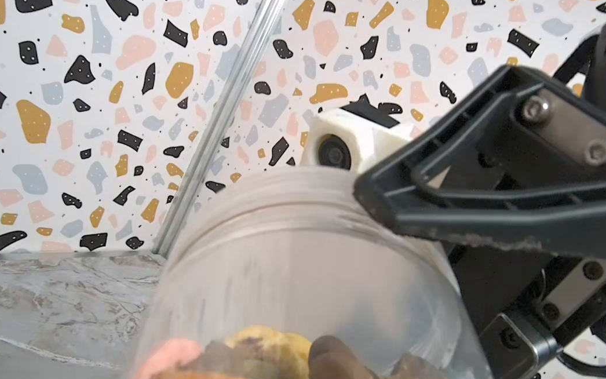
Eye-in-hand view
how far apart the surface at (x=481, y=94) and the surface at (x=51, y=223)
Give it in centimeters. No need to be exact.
about 69 centimeters
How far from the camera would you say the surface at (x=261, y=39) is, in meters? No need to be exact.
about 0.84 meters
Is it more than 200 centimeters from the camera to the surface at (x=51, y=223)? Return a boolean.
false
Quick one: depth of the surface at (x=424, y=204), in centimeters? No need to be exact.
about 8 centimeters
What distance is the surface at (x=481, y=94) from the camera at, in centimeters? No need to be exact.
about 12 centimeters
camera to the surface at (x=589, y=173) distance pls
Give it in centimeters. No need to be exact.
about 11 centimeters
